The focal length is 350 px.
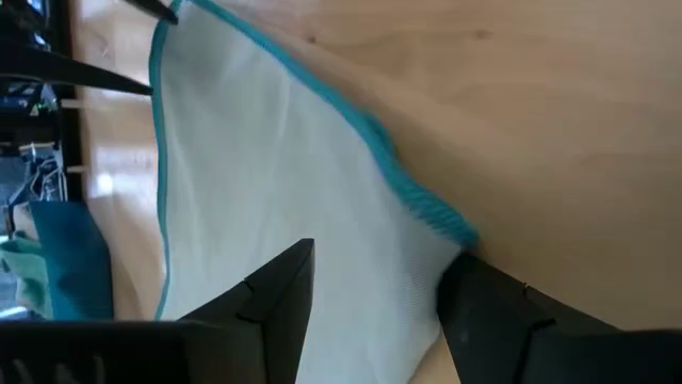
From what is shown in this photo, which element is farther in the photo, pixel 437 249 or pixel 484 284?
pixel 437 249

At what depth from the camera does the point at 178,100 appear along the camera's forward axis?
22.7cm

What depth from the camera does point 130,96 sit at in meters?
0.317

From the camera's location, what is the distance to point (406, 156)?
114mm

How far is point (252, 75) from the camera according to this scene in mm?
167

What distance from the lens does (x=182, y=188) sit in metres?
0.246

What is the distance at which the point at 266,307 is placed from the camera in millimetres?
63

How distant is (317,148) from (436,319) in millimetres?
77

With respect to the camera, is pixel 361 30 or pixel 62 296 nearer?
pixel 361 30

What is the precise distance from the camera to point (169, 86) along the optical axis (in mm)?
232

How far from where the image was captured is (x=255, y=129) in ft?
0.565

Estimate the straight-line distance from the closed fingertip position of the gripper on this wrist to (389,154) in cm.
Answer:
3.4

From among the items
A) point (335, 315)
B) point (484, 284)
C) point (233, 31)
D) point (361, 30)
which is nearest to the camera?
point (484, 284)

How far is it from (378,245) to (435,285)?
0.026m

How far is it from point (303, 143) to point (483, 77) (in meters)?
0.077

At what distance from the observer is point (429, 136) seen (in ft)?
0.351

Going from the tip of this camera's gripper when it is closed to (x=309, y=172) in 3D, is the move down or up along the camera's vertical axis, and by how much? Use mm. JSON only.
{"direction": "up", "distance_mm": 29}

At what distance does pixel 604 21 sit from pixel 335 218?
99 mm

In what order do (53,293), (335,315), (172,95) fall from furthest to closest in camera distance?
(53,293) > (172,95) > (335,315)

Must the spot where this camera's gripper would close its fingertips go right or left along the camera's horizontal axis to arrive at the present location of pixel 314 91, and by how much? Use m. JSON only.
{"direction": "left", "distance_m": 0.022}

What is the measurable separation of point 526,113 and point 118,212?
454 mm

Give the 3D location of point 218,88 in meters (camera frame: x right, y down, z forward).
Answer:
(-0.070, -0.060, 0.191)

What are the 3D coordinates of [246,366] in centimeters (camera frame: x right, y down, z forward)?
(-1.4, 2.5, 5.0)

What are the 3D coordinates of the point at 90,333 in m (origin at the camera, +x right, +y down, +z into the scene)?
(-0.027, 0.015, 0.036)

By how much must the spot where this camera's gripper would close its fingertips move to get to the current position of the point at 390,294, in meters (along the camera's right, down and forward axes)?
(0.006, 0.016, 0.012)

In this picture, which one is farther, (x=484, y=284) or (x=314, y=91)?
(x=314, y=91)

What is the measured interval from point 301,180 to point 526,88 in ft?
0.307
